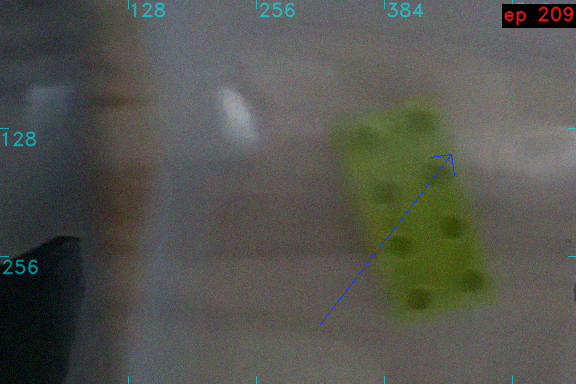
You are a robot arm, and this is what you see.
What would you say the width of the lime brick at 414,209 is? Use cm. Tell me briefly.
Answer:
The real-world width of the lime brick at 414,209 is close to 3.4 centimeters.
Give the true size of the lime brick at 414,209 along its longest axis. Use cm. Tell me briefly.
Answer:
The span of the lime brick at 414,209 along its longest direction is 6.4 centimeters.
